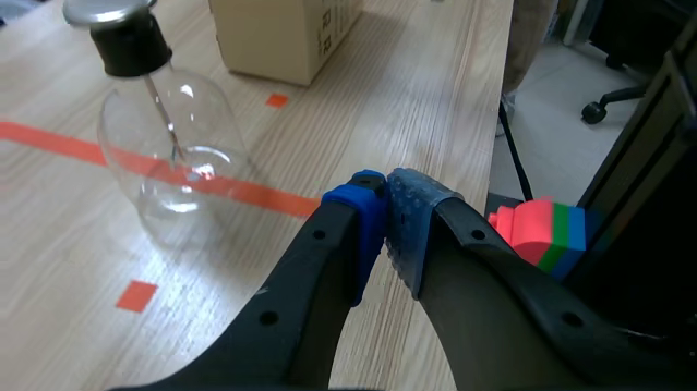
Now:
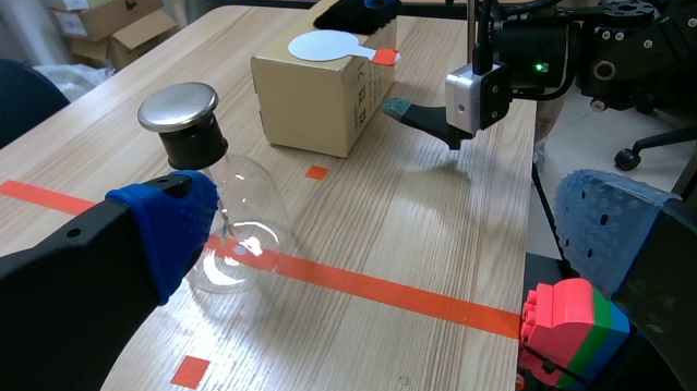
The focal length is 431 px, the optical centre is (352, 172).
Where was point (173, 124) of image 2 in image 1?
[106, 22]
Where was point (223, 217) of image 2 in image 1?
[171, 137]
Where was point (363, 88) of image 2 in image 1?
[328, 12]
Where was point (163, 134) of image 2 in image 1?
[94, 34]
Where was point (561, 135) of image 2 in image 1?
[532, 88]
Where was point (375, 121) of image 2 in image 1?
[341, 51]
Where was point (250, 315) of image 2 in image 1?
[201, 240]
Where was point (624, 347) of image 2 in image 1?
[580, 264]
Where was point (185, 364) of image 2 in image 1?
[131, 288]
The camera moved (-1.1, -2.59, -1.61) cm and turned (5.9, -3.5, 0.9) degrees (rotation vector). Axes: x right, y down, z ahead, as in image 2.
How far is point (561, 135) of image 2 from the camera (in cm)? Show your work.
Same point in image 1: (532, 88)
Lens distortion: small
Without the rotation = (532, 88) rotated by (-5.9, 3.5, -0.9) degrees = (560, 129)
Disparity in y = 129 - 135 = -6 px, too small to triangulate
Estimated depth: about 167.0 cm
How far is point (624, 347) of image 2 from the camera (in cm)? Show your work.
Same point in image 1: (580, 264)
Lens distortion: small
Without the rotation = (580, 264) rotated by (-5.9, 3.5, -0.9) degrees = (624, 312)
Disparity in y = 312 - 347 = -35 px
Pixels from centre = 312 - 172 = 140 px
Depth = (focal length * move down - pixels from centre * move ahead) / disparity = (431 * (-2.59) - 140 * (-1.61)) / (-35) = (-1116.29 - (-225.4)) / (-35) = -890.89 / (-35) = 25.5 cm
